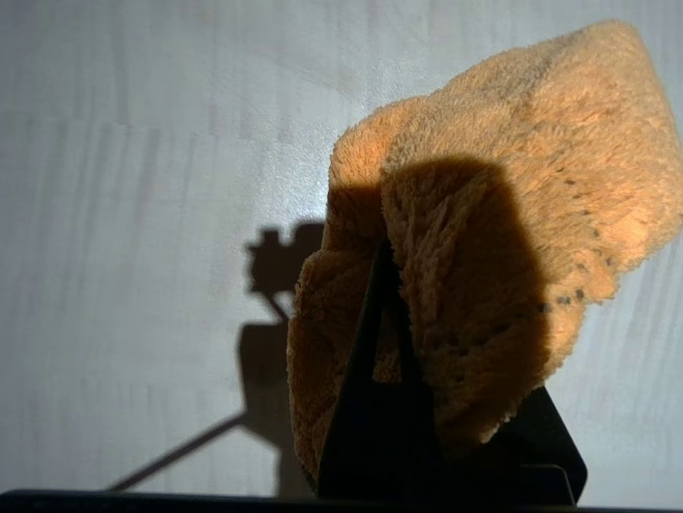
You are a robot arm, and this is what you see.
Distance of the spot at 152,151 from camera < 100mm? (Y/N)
N
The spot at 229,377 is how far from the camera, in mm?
245mm
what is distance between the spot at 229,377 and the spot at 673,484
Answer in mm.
259mm
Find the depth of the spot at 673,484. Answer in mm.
248mm
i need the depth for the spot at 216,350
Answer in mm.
244mm
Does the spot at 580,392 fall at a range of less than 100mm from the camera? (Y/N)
N
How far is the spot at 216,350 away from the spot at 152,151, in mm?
105mm
